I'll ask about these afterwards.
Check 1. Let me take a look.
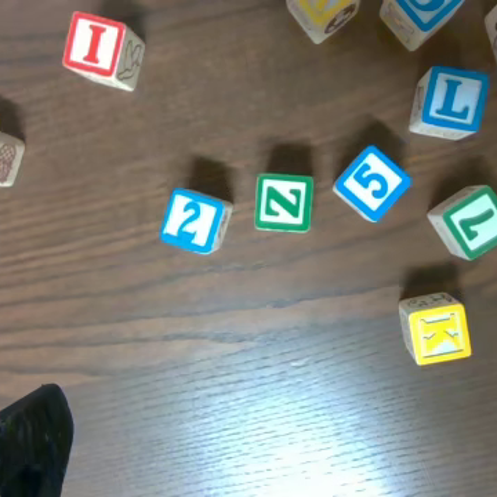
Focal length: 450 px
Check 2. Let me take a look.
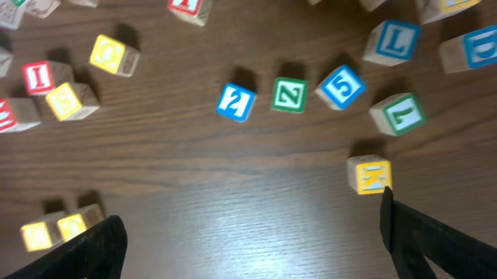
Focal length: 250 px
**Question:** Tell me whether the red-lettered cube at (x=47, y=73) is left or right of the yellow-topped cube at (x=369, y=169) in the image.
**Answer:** Left.

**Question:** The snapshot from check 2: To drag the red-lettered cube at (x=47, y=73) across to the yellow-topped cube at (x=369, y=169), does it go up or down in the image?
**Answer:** Down.

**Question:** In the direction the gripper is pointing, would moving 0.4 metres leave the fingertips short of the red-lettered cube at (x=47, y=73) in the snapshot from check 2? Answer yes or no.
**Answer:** No.

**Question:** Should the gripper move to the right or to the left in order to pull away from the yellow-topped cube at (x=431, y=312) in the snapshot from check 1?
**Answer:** Left.

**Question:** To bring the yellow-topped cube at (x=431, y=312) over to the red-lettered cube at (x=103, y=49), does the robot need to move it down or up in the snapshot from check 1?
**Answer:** Up.

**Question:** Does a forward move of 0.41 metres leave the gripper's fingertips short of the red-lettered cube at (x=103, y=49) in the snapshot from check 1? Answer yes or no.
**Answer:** No.

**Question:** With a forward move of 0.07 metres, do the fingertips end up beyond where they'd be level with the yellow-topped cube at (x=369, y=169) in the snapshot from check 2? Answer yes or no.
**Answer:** No.

